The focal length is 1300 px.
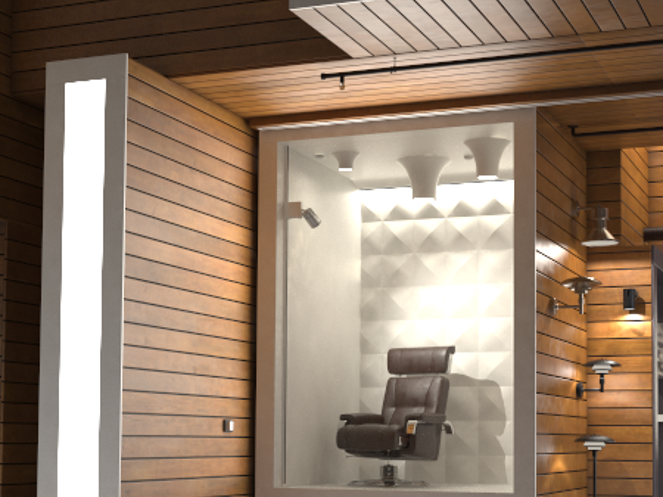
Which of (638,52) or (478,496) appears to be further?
(478,496)

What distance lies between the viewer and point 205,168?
28.7 feet

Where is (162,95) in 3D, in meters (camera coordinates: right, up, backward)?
(-1.05, 0.95, -8.27)

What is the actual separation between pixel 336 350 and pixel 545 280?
2.08 m

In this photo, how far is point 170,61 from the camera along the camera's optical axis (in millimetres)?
8343

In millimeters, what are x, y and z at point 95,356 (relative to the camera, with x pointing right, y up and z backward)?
(-1396, -637, -7704)

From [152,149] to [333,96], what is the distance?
1.33 metres

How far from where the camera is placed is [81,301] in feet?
25.5

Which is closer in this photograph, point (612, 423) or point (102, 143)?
point (102, 143)

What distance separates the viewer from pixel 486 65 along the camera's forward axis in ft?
26.2

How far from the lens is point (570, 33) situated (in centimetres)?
735

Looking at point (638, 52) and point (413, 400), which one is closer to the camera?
point (638, 52)

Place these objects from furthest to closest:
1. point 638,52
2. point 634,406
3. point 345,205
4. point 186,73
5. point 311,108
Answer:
point 345,205
point 634,406
point 311,108
point 186,73
point 638,52

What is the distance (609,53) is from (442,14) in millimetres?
1230

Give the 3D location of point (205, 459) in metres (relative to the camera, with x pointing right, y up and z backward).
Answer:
(-0.83, -1.39, -8.52)

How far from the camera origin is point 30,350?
880 centimetres

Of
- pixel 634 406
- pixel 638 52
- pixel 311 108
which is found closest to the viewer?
pixel 638 52

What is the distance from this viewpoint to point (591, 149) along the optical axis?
1020cm

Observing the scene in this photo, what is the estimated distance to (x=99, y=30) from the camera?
858 cm

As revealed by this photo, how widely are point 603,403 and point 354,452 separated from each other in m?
1.97

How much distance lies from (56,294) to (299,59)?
6.66 feet

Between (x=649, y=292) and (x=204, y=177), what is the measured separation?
11.8ft

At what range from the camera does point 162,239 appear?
817 cm
